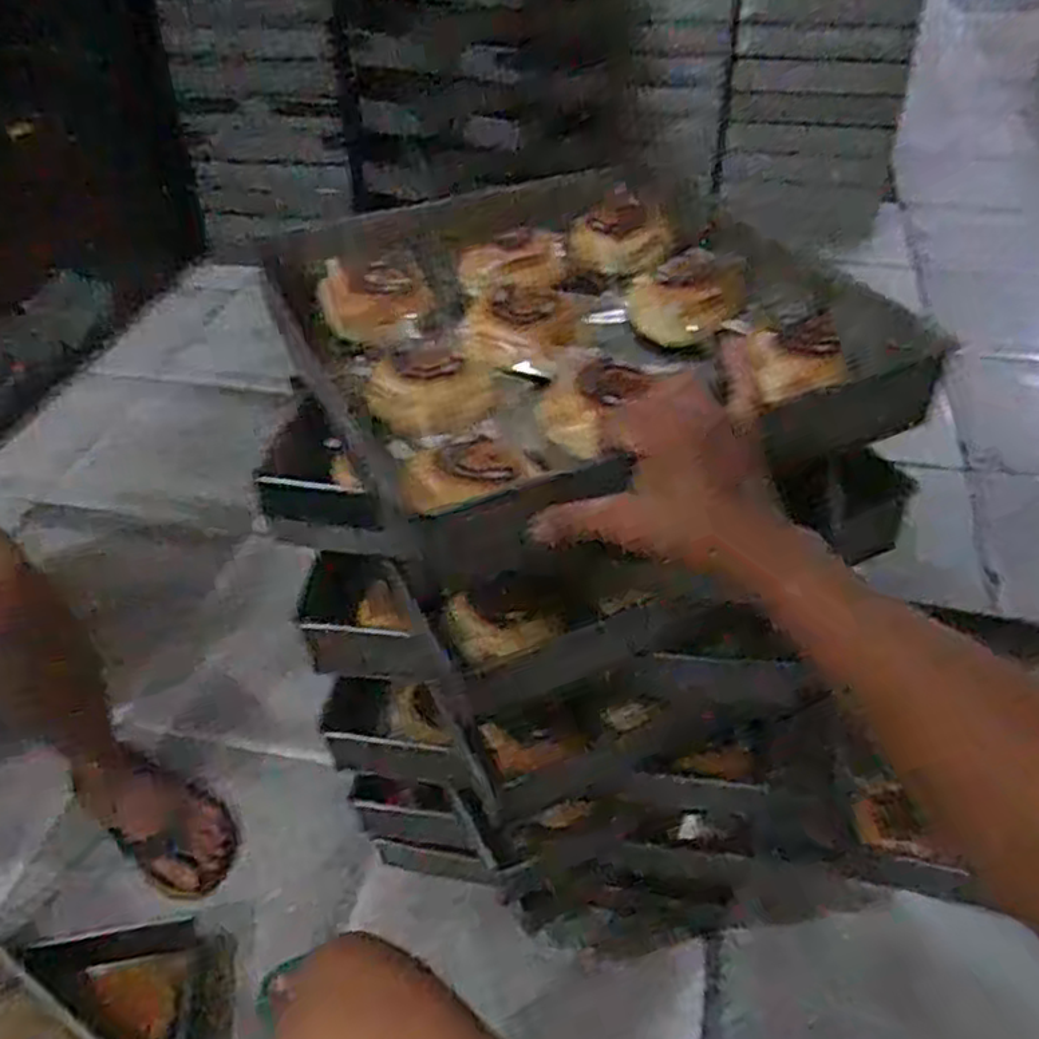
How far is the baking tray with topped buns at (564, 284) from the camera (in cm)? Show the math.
Opposite edges: (257, 490), (954, 342)
True size ≈ 58.1 cm
Apparent size = √((954 - 257)² + (490 - 342)²) = 713 px
Focal length ≈ 890 px
Depth = focal length · true size / apparent size = 890 · 58.1 / 713 = 72.5 cm
